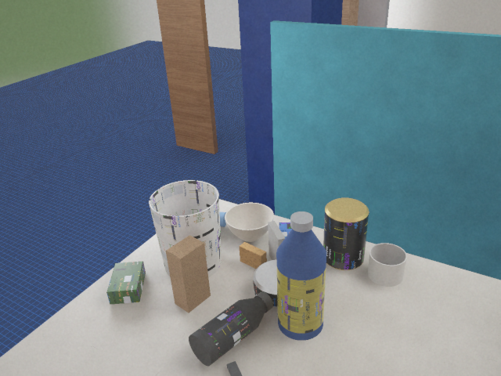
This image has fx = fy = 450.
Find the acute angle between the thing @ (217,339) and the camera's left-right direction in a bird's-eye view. Around 44°.
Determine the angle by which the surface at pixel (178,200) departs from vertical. Around 2°.
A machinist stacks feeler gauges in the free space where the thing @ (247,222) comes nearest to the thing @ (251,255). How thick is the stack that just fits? Around 0.02 m.
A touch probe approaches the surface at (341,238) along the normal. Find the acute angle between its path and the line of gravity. Around 90°.
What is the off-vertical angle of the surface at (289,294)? Around 0°.
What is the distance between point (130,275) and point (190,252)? Around 0.15 m.
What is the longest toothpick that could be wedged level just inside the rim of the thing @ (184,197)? Around 0.11 m.
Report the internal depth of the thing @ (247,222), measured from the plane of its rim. Around 0.04 m.
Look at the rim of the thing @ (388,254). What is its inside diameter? Around 0.06 m.
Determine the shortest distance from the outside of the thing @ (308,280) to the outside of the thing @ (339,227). Around 0.10 m.
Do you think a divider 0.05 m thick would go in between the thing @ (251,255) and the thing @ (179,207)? No.
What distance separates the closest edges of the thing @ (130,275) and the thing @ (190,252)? Around 0.06 m.
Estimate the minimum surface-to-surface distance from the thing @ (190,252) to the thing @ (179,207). Around 0.01 m.
